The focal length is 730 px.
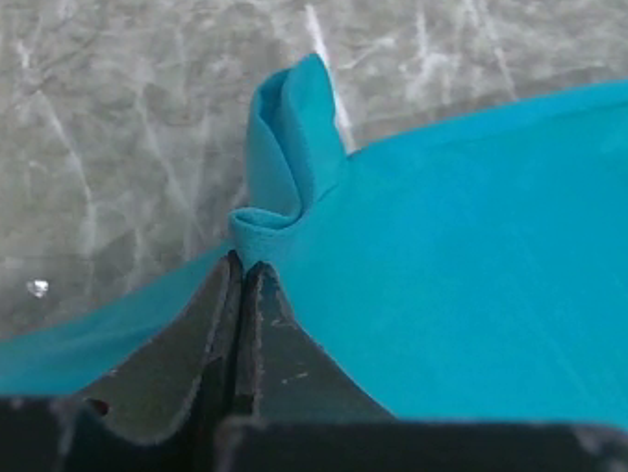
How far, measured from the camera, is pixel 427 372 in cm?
33.5

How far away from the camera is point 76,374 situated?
256 millimetres

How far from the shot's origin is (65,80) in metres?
0.273

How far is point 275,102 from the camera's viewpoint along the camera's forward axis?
31.3cm

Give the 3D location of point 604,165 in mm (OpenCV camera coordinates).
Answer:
(159, -39, 402)

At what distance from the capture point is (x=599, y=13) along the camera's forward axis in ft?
1.395

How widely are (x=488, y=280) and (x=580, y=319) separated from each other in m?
0.064

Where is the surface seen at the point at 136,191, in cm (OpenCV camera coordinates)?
(-7.0, -1.8, 28.2)

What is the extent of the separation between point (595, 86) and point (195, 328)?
360mm

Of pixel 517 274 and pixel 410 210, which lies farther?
pixel 517 274

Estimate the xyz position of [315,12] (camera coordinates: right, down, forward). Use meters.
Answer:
(0.001, -0.104, 0.331)

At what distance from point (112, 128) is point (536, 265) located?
0.725 ft

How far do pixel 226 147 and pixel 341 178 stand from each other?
5.5 centimetres

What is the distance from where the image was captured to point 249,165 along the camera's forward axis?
11.82 inches

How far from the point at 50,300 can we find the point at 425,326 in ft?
0.545

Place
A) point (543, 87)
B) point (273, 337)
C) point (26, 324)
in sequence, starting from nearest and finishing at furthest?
point (273, 337)
point (26, 324)
point (543, 87)

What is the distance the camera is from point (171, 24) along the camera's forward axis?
296mm

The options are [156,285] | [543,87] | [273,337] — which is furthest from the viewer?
[543,87]

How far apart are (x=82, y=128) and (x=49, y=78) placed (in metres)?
0.023

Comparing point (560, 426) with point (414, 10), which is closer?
point (560, 426)

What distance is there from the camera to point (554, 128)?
0.384 m

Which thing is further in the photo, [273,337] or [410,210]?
[410,210]

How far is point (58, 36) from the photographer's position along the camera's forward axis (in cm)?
27.3
